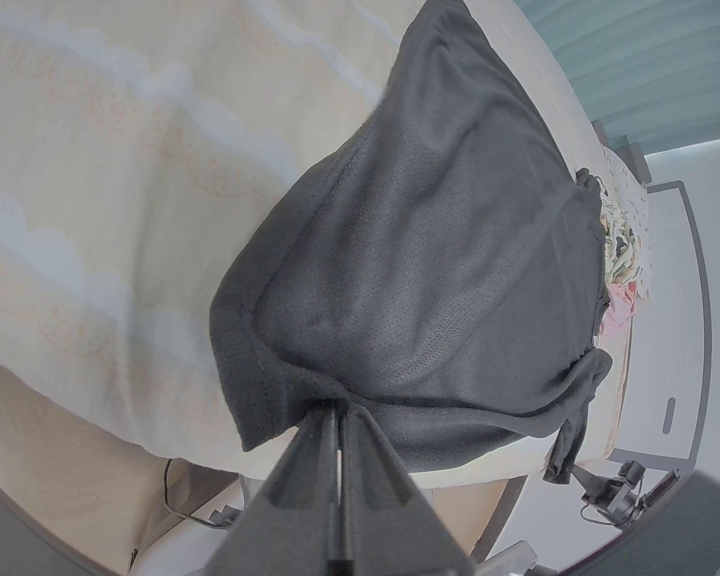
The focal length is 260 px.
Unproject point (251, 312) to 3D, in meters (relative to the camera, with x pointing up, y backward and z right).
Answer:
(-0.009, -0.088, -0.039)

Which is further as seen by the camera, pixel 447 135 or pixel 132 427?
pixel 447 135

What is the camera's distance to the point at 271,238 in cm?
9.0

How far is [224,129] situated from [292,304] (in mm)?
73

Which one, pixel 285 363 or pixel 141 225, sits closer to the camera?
pixel 141 225

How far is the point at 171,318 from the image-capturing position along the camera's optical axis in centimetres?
7.3

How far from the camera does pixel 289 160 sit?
3.76 inches

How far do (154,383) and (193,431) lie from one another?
0.084ft

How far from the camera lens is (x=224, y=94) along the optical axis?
80 mm

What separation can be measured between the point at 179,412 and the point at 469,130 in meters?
0.225

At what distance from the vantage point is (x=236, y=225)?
3.32 inches

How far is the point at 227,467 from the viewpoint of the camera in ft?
0.308

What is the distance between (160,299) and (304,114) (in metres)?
0.097

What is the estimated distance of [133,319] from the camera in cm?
6.6

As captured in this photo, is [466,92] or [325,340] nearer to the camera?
[325,340]

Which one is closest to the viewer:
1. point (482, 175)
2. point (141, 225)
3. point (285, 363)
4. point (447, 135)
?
point (141, 225)

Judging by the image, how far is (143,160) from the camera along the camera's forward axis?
0.065m

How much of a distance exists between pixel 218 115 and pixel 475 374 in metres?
0.195

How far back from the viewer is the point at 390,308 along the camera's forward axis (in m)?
0.113

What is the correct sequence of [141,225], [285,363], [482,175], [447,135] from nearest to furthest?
[141,225]
[285,363]
[447,135]
[482,175]

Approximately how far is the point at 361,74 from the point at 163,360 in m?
0.171

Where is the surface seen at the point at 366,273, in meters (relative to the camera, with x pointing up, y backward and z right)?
(0.006, -0.107, 0.003)

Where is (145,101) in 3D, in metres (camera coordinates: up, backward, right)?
(0.070, -0.062, -0.079)
